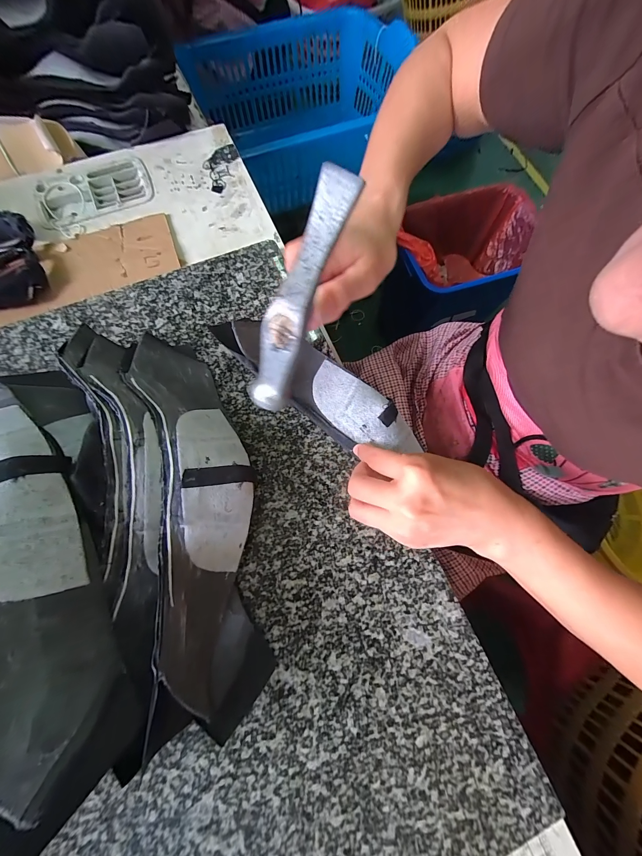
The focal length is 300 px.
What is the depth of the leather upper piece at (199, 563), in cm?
25.4
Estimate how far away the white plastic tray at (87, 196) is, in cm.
41.0
